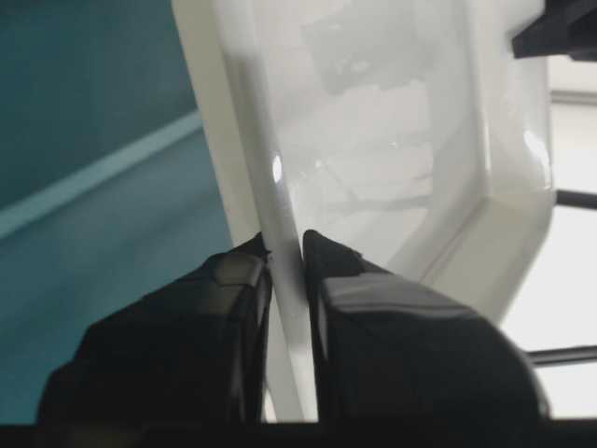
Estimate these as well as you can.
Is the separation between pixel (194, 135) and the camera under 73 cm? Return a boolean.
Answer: true
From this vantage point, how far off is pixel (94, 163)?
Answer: 30.8 cm
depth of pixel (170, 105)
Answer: 34.2 cm
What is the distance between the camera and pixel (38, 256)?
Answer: 29.2 cm
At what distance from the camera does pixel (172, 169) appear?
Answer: 35.4 cm
